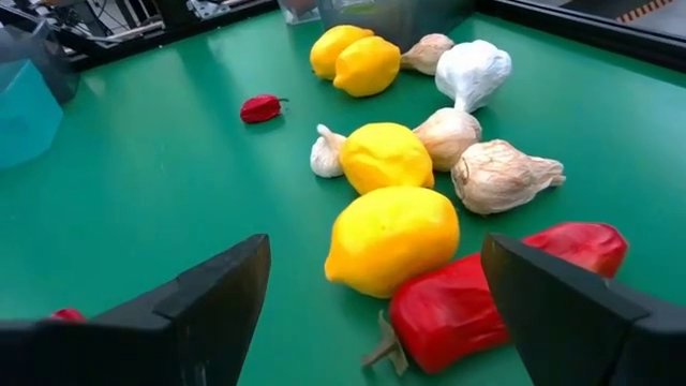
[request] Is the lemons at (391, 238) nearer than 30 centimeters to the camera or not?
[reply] Yes.
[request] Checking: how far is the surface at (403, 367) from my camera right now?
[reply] Around 15.5 centimeters.
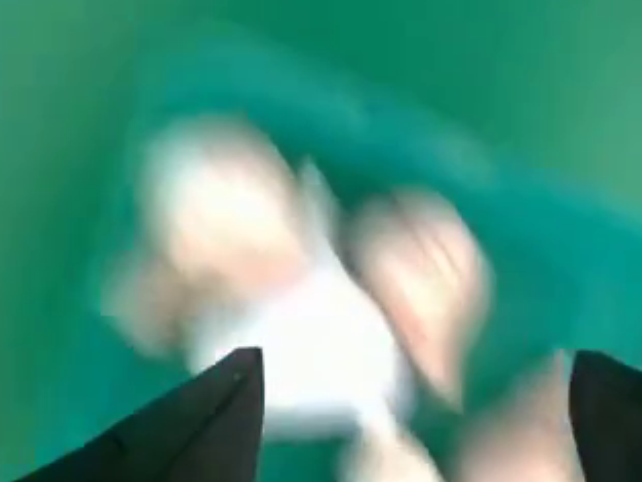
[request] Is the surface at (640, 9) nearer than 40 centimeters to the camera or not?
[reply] Yes.
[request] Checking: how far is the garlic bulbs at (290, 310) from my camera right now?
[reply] Around 18.0 centimeters.
